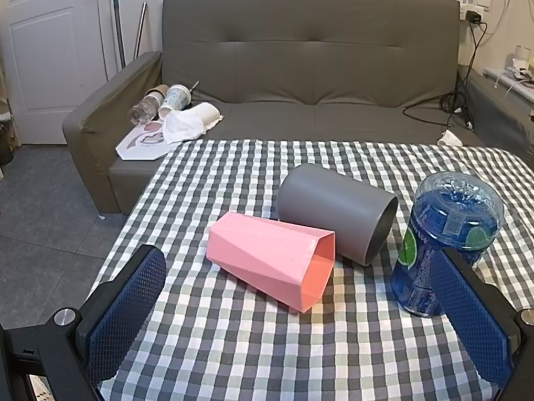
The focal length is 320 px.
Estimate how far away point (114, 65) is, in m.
1.275
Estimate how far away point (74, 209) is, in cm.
107.2
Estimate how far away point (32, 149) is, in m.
1.454
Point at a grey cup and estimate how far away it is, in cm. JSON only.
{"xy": [335, 212], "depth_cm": 27.4}
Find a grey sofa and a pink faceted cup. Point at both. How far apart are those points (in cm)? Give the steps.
Grey sofa: at (309, 71), depth ≈ 116.1 cm
Pink faceted cup: at (275, 260), depth ≈ 22.8 cm
Gap across the image ≈ 39.7 cm
Depth gap = 116.1 − 22.8 = 93.3 cm
Straight-line distance = √(gap across the image² + depth gap²) = √(39.7² + 93.3²) = 101.4 cm
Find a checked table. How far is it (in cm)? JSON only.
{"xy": [288, 370], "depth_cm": 19.8}
